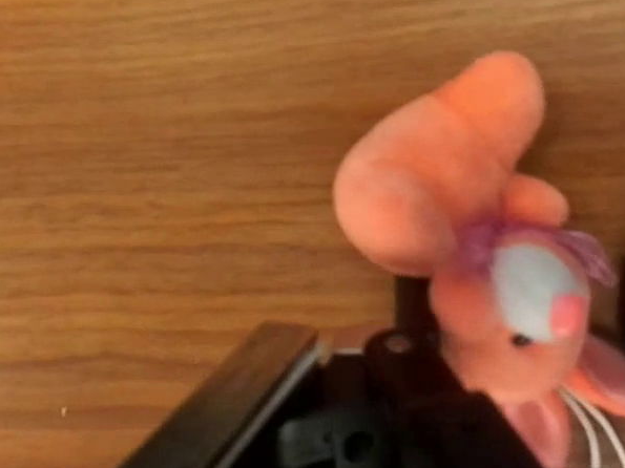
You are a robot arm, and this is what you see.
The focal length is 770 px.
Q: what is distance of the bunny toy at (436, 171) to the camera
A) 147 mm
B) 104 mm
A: A) 147 mm
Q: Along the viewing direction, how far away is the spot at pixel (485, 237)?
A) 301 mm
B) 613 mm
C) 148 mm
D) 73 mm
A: C) 148 mm
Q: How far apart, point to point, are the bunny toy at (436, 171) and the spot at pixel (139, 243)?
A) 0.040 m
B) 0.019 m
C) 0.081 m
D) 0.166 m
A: C) 0.081 m
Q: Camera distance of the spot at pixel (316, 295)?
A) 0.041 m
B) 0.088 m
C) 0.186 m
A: C) 0.186 m
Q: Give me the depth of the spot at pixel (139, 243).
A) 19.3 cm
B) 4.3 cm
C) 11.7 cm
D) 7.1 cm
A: A) 19.3 cm
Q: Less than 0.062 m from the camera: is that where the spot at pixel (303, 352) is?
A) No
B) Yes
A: A) No
